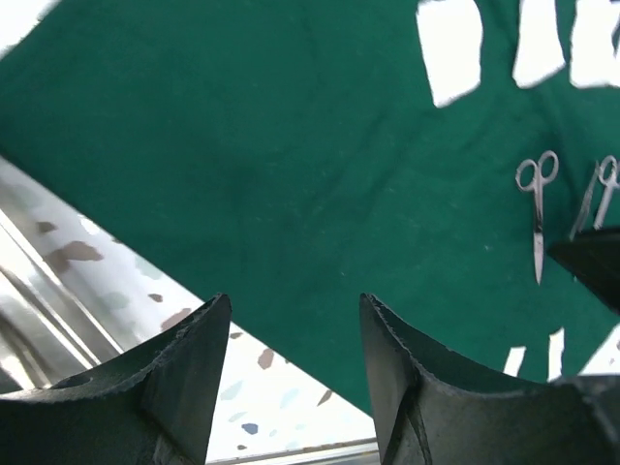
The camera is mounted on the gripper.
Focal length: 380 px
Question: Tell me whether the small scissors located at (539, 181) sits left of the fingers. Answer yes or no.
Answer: No

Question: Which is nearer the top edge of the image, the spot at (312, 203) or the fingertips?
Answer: The spot at (312, 203)

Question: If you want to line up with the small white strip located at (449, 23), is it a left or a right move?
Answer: right

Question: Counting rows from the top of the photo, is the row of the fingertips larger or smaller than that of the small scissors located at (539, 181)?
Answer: Larger

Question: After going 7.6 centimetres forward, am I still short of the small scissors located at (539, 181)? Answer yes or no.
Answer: Yes

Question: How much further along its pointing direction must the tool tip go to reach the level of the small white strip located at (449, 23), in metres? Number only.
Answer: 0.208

